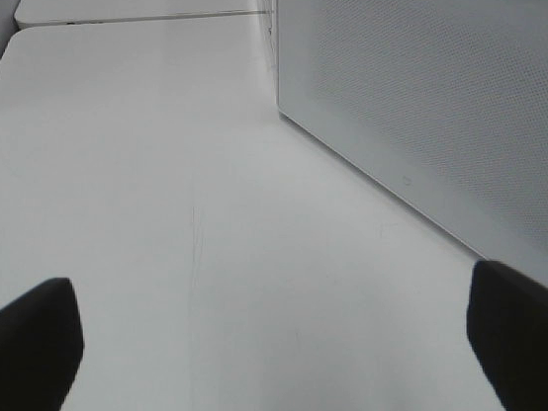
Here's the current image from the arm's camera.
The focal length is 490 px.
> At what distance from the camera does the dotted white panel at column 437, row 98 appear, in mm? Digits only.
355
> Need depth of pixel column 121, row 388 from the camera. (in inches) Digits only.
14.3
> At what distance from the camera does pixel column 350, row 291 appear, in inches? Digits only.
16.1
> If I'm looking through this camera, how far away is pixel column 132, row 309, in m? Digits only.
0.404
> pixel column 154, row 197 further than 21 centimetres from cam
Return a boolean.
true
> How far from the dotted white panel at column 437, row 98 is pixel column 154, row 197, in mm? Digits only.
277
